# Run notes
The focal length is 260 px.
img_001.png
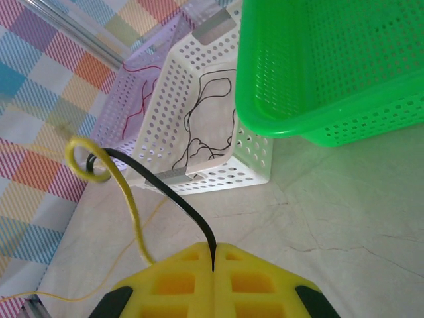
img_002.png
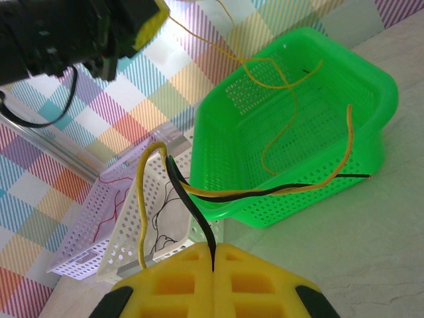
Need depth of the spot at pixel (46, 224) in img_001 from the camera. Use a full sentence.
In camera coordinates, the spot at pixel (46, 224) in img_001 has a depth of 70.4 centimeters.
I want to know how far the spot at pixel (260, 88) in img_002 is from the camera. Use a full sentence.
Looking through the camera, the spot at pixel (260, 88) in img_002 is about 56.4 centimeters away.
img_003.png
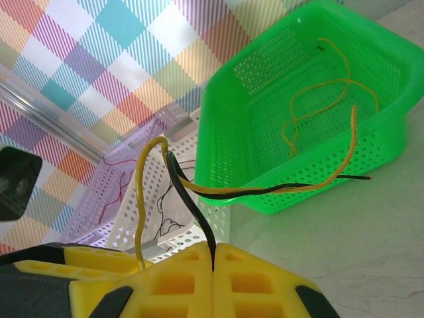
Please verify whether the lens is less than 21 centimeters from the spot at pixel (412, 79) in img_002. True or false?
false
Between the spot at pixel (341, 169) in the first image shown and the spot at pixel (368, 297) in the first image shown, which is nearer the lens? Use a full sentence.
In the depth comparison of the spot at pixel (368, 297) in the first image shown and the spot at pixel (341, 169) in the first image shown, the closer one is the spot at pixel (368, 297) in the first image shown.
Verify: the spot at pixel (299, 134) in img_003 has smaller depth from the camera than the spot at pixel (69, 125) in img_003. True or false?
true
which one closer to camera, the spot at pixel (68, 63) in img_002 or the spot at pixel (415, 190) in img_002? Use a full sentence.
Between the spot at pixel (68, 63) in img_002 and the spot at pixel (415, 190) in img_002, the lens is nearest to the spot at pixel (68, 63) in img_002.
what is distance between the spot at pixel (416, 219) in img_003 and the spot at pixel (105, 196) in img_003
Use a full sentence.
The straight-line distance between the spot at pixel (416, 219) in img_003 and the spot at pixel (105, 196) in img_003 is 72.8 centimeters.
